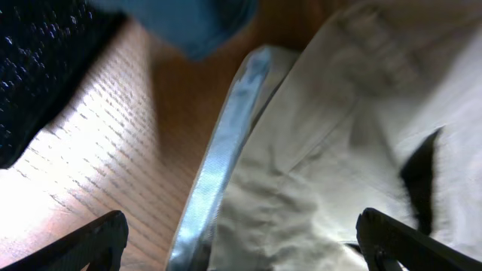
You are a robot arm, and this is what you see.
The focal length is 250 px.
**teleop check: sideways distance from claw to the khaki cloth @ <382, 83>, in mm?**
Best guess: 94 millimeters to the right.

**How far should the end effector advance along its axis to be level with the khaki cloth @ <382, 83>, in mm?**
Approx. 90 millimeters.

**Should the gripper go up or down in the onboard camera view so it's aimed squarely at the khaki cloth @ <382, 83>?**
In the picture, up.

